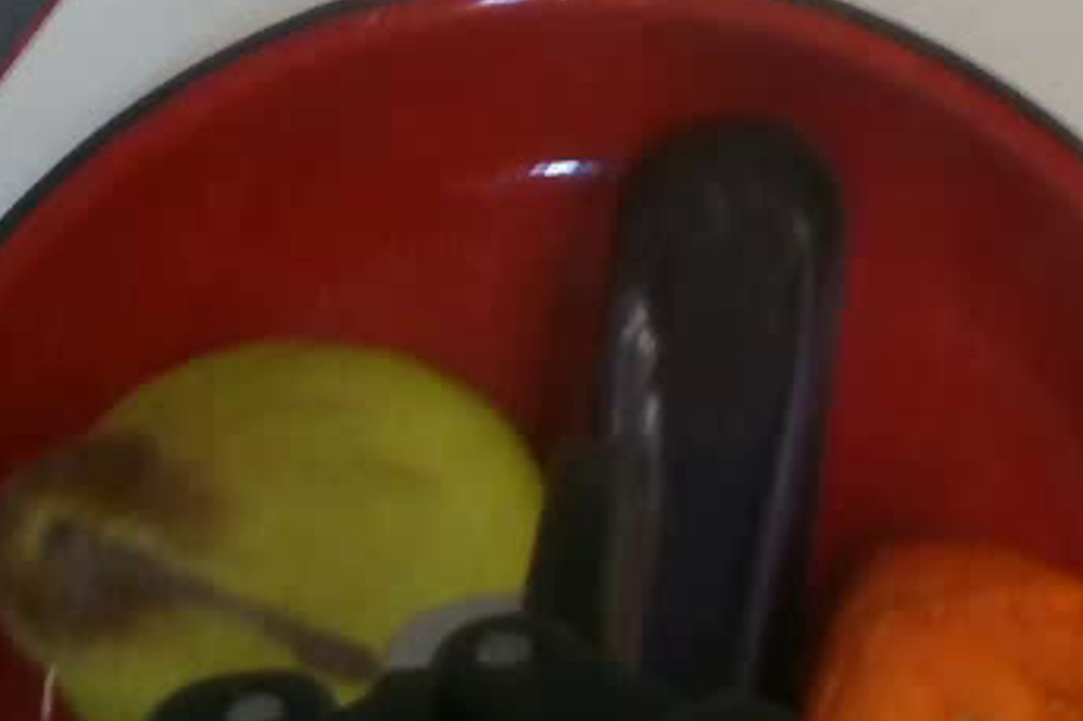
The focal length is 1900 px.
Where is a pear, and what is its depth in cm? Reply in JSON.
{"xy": [275, 502], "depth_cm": 25.8}
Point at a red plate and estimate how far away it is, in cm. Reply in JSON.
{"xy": [388, 171], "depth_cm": 33.7}
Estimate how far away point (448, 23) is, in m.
0.32
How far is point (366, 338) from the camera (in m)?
0.34
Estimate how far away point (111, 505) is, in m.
0.24
